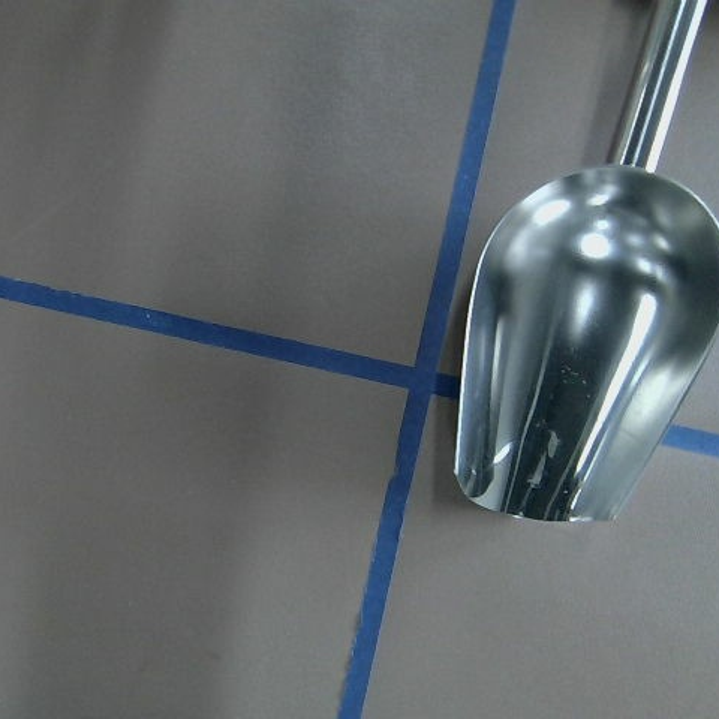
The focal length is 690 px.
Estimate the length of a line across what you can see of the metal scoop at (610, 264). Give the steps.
Physical size ≈ 21.0 cm
Edge pixels: (510, 515), (681, 88)
Size in pixels = √((681 - 510)² + (515 - 88)²) = 460 px
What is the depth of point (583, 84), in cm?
31.9
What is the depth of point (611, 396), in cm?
28.5
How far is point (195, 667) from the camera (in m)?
0.31
